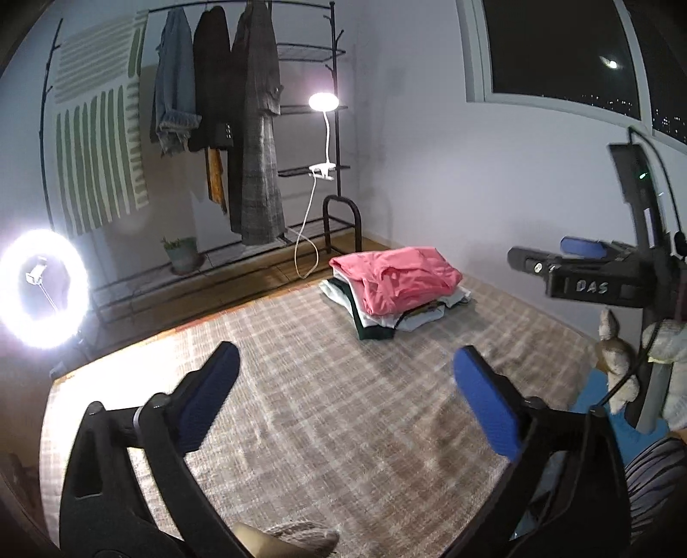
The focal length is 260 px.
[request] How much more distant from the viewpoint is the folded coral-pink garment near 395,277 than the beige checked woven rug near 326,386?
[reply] The folded coral-pink garment near 395,277 sits 6in further back.
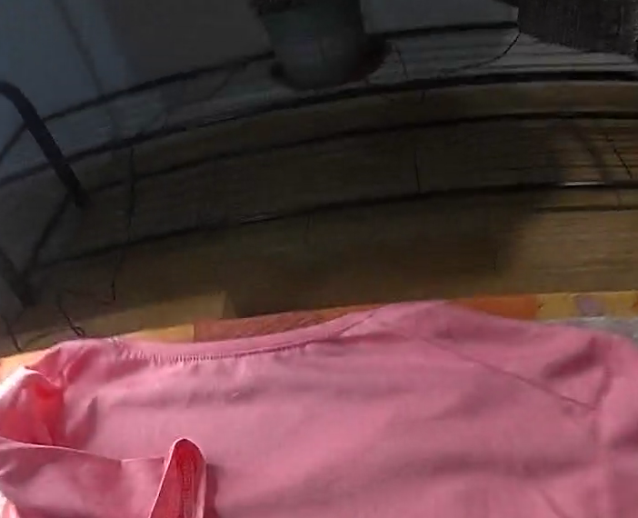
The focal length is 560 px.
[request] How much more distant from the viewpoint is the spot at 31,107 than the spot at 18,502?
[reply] The spot at 31,107 sits 30in further back.
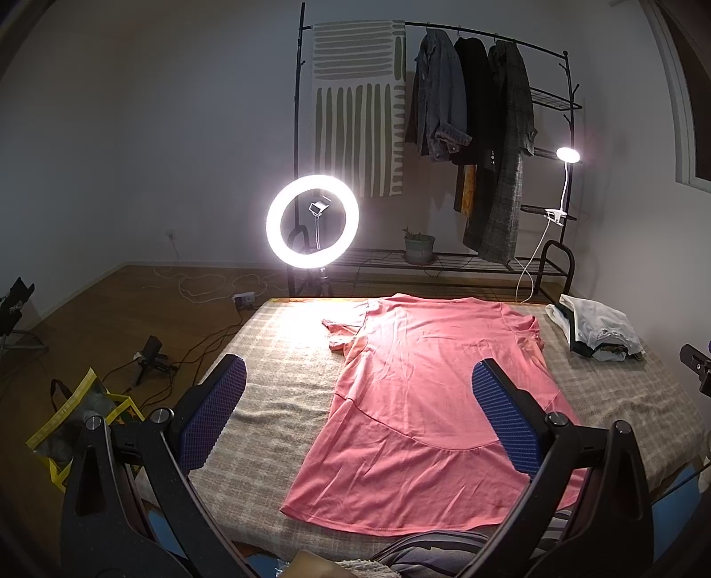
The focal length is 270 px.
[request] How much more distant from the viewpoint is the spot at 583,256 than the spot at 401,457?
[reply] The spot at 583,256 sits 40in further back.
